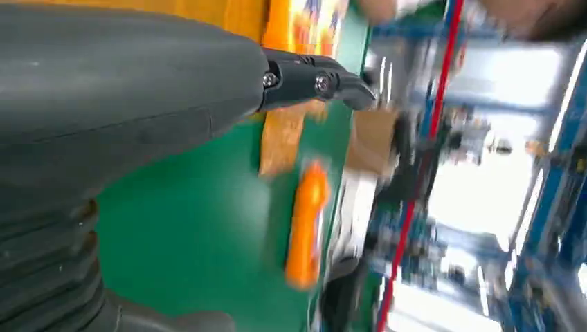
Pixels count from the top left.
What distance separates the spot at [403, 174] from the spot at [145, 173]? (in inches) Number only.
64.2
What depth does the camera see the spot at [152, 298] at? (in inches) Number only.
15.3
Taking 100 inches as the threshold, is the spot at [403, 174] beyond it from the camera?
Nope.
How much greater is the camera distance to the spot at [318, 33] than to the spot at [104, 198]? (in inches) Number only.
7.0
Is the spot at [106, 261] out past 20 inches from the camera?
Nope.
Give me the direct distance from the spot at [318, 33] to the spot at [104, 198]. (in inches) Number only.
15.2
Checking: how far is the spot at [145, 173] from my camera right now? (in inches) Number only.
13.4
